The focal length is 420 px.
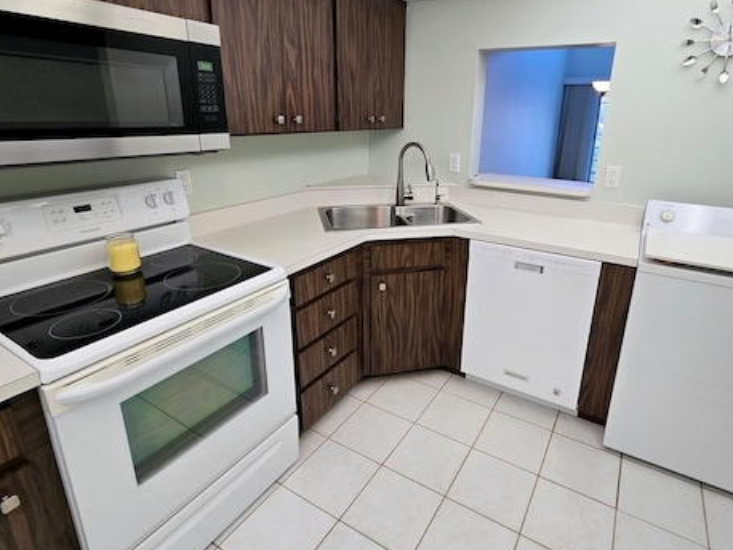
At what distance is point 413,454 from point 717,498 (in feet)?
3.92

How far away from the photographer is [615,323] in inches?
67.3

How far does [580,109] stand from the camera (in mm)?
4735

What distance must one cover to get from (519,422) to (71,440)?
68.6 inches

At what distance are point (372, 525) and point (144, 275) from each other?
1.18 meters

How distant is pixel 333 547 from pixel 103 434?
2.84 ft

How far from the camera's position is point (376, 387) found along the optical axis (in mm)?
2323

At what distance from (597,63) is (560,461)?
14.5ft

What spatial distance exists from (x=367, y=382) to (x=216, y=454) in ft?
3.38

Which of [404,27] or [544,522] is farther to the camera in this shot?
[404,27]

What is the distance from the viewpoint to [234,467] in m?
1.55

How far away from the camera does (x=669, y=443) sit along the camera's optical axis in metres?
1.67

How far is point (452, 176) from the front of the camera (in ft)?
8.36

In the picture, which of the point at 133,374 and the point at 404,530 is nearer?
the point at 133,374

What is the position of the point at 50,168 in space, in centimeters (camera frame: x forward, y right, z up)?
(145, -103, 36)

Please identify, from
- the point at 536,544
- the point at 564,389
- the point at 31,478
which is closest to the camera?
the point at 31,478

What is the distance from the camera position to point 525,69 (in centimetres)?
333

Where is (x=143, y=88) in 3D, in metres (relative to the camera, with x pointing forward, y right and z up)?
(1.25, -0.65, 0.56)

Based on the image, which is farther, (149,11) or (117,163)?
(117,163)

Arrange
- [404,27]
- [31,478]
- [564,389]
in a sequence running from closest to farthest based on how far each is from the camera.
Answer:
[31,478] < [564,389] < [404,27]

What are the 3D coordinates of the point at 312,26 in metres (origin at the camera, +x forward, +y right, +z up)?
(1.82, -0.23, 1.12)

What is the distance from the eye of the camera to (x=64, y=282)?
143 centimetres

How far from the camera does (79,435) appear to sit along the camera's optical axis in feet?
3.54
